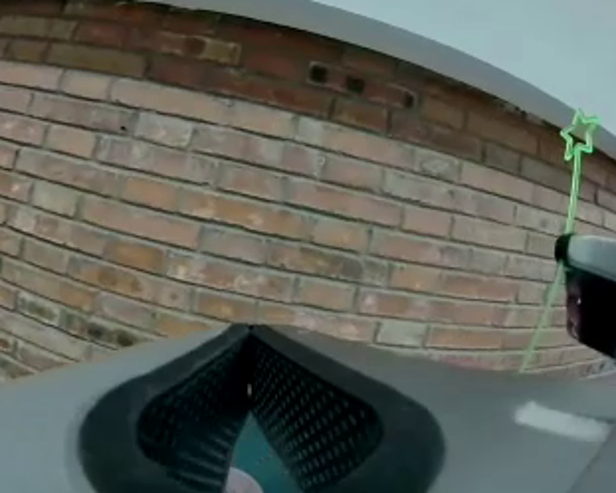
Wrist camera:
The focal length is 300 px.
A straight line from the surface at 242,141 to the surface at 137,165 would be 198 mm long.
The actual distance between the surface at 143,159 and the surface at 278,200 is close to 258 mm.
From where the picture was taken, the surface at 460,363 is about 686 mm away.
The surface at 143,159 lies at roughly 462 mm from the camera.
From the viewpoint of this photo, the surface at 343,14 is 379 mm away.
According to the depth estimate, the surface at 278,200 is 529 mm from the camera.
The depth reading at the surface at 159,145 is 464 mm.
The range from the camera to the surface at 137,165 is 461 mm.
